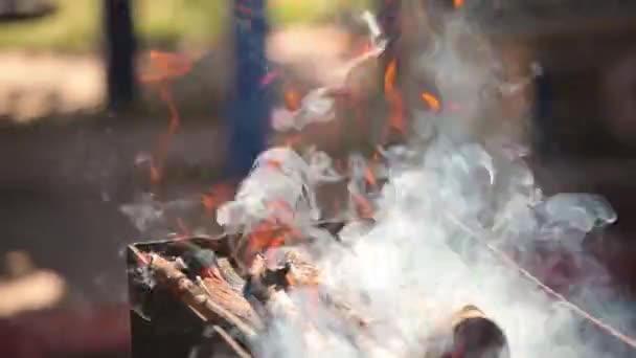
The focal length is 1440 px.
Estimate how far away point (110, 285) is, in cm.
204.7
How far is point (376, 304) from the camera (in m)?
2.020
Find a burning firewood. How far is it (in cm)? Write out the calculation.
Position in the image: (208, 297)
Edges: (148, 261), (257, 328)
Span in pixels = sqrt((257 - 148)^2 + (328 - 261)^2) = 128 px
Real span ≈ 18.0 cm
Depth = focal length * real span / span in pixels = 1440 * 18.0 / 128 = 202.5 cm
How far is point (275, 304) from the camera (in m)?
1.991
